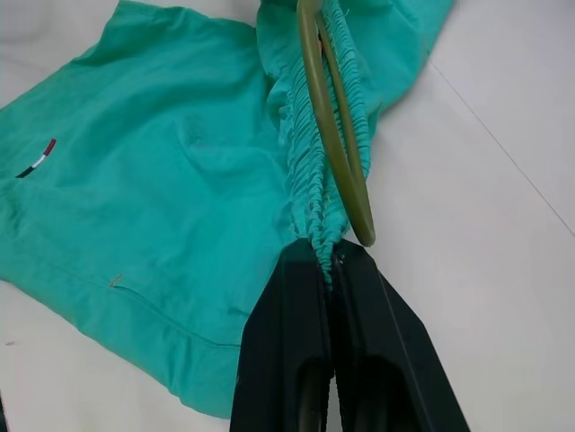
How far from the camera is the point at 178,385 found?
17.5cm

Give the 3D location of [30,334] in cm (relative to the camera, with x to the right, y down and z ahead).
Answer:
(-13.0, 6.1, 17.7)

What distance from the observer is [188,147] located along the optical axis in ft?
0.74

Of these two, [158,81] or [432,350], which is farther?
[158,81]

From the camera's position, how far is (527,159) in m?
0.28

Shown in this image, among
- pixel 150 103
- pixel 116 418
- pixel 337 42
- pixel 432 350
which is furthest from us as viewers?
pixel 150 103

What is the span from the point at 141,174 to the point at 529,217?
0.27 m

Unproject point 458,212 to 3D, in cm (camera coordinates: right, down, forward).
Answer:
(12.3, -0.1, 25.0)

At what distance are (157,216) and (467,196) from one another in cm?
21.4

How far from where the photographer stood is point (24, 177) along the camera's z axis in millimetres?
213

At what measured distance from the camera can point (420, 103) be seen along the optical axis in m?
0.28

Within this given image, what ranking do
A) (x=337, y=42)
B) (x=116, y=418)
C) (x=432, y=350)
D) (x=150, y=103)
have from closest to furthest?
(x=432, y=350) → (x=337, y=42) → (x=116, y=418) → (x=150, y=103)

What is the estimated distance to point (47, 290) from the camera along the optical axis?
0.612ft

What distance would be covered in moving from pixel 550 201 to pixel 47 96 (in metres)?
0.37

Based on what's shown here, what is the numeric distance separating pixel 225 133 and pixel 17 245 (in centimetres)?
13.8

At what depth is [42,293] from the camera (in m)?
0.19

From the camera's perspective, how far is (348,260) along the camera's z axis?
0.08 m

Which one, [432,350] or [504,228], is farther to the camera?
[504,228]

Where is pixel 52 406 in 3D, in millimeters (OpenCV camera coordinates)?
(-112, 92, 168)

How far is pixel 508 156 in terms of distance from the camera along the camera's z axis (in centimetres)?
27.9

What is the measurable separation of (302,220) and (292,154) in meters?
0.03

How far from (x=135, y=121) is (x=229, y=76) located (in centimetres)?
7.2

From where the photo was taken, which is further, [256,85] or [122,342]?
[256,85]
